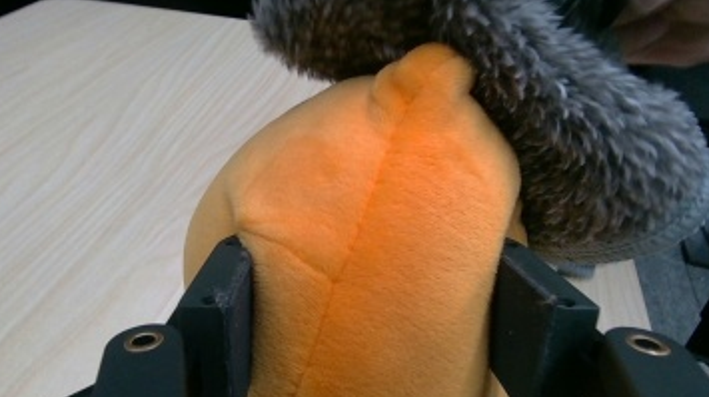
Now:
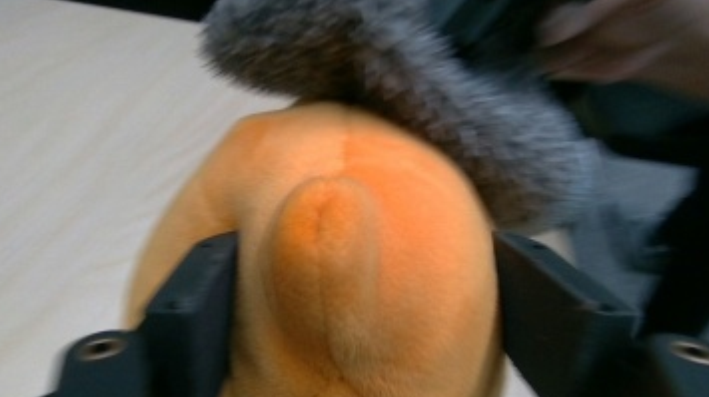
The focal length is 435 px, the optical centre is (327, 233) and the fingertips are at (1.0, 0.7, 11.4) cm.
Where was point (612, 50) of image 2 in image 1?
[689, 29]
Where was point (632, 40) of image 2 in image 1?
out of view
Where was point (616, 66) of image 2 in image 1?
[685, 51]
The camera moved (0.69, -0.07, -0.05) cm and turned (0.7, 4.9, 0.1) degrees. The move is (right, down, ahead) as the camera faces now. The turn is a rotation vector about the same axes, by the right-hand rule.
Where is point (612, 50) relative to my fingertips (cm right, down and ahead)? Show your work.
Same point in image 1: (689, 29)
Lens distortion: small
With the camera's turn undone = (689, 29) rotated by (-0.7, -4.9, -0.1) degrees = (628, 47)
Parallax in x = 628 - 612 = 16 px
Pixels from centre = 628 - 327 = 301 px
Depth = (focal length * move right - pixels from centre * move ahead) / parallax = (435 * 0.69 - 301 * (-0.05)) / 16 = (300.15 - (-15.05)) / 16 = 315.2 / 16 = 19.7 cm
Right of the camera = (x - centre x) * depth / focal length = (612 - 327) * 19.7 / 435 = 12.9 cm
Down from the camera = (y - centre y) * depth / focal length = (50 - 233) * 19.7 / 435 = -8.3 cm
From the fingertips = (right, down, depth) - fingertips = (12.9, -8.3, 19.7) - (1.0, 0.7, 11.4) = (11.9, -9.0, 8.3) cm
Between the fingers? no
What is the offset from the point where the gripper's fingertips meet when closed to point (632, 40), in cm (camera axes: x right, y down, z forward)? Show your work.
Same point in image 1: out of view, so can't triangulate
Depth by eye ~ 19.0 cm
Right of the camera ~ 13.5 cm
Down from the camera ~ -8.5 cm
From the fingertips = (right, down, depth) - fingertips = (13.5, -8.5, 19.0) - (1.0, 0.7, 11.4) = (12.5, -9.2, 7.6) cm
Between the fingers? no
